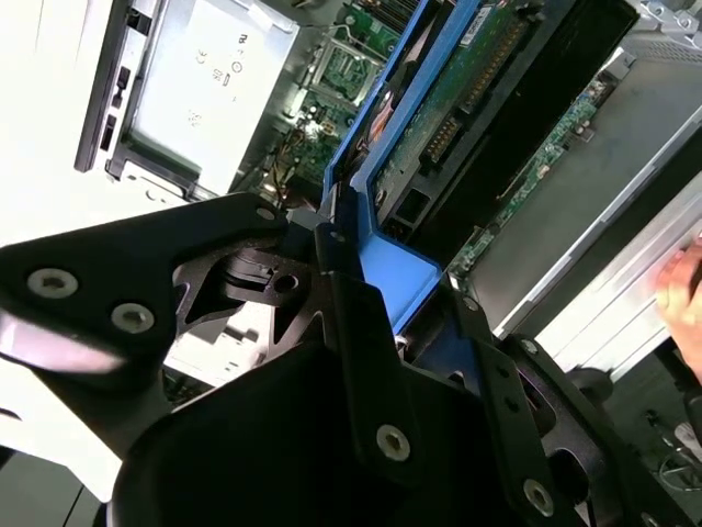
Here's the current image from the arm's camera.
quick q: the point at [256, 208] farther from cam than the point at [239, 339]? nope
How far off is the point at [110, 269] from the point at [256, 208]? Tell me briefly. Close to 4.3cm.
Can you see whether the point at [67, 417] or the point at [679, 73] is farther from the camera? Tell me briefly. The point at [679, 73], I'd say.
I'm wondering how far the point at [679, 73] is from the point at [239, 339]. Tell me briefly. Around 52.0cm.
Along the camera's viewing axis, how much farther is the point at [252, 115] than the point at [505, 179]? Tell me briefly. Close to 16.6cm.
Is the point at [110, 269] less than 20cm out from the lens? yep
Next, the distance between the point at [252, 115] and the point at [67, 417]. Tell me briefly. ~25.6cm
